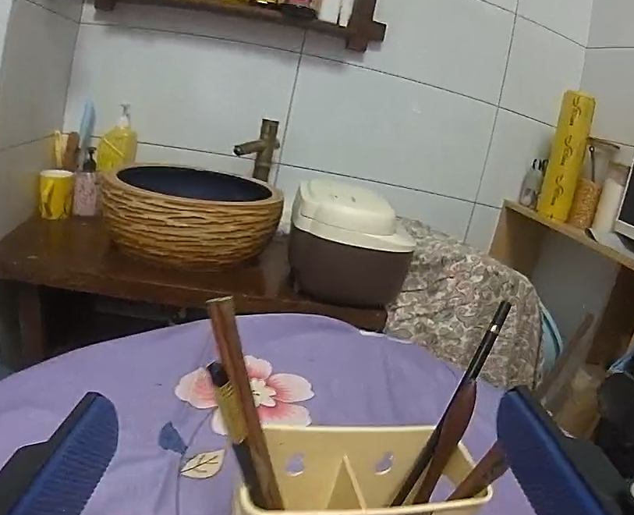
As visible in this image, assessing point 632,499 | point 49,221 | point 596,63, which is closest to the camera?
point 632,499

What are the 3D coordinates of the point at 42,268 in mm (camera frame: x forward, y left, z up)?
(761, 492, -20)

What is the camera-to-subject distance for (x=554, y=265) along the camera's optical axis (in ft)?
4.500

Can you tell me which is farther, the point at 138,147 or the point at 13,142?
the point at 138,147

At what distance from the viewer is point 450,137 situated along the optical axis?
51.23 inches

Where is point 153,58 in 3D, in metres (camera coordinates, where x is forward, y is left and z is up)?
(1.096, 0.415, 0.508)

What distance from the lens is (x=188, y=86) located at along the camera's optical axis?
1137 millimetres

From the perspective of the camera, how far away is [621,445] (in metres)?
0.740

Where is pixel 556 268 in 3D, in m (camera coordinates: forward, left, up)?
(1.363, -0.746, -0.033)

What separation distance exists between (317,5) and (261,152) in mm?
387

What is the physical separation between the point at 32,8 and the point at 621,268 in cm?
150.2

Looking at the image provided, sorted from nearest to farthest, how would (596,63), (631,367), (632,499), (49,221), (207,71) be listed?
(632,499)
(631,367)
(49,221)
(207,71)
(596,63)

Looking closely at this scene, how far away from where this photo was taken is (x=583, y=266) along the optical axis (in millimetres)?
1238

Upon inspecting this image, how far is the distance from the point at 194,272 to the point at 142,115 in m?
0.522

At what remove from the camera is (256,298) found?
83.5 centimetres

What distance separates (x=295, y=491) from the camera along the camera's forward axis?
0.935ft

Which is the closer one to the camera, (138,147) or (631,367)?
(631,367)

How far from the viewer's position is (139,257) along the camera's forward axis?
0.869 m

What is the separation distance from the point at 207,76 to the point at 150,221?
0.513 m

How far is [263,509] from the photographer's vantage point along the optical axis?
218 millimetres

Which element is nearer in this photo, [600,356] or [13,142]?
[13,142]

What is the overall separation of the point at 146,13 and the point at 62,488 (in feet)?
4.080

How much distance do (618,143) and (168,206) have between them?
3.777 ft
